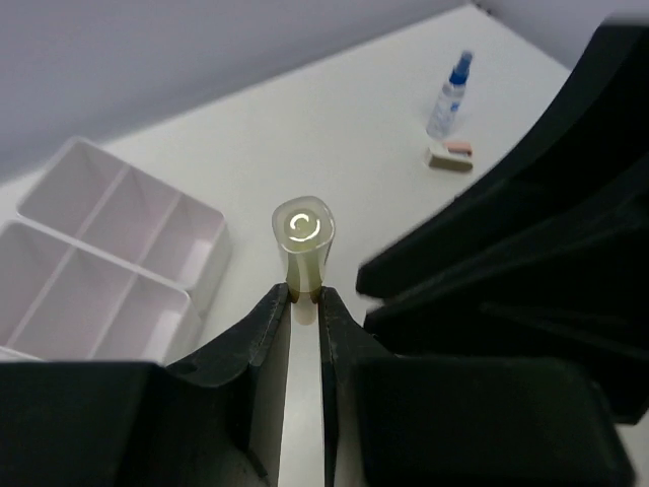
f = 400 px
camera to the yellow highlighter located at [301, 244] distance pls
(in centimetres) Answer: 12.1 centimetres
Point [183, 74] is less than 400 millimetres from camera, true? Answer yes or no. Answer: no
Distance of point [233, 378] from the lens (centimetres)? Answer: 6.1 centimetres
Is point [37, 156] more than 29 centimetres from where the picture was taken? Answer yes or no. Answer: yes
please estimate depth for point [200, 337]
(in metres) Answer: 0.420 metres
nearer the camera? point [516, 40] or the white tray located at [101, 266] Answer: the white tray located at [101, 266]
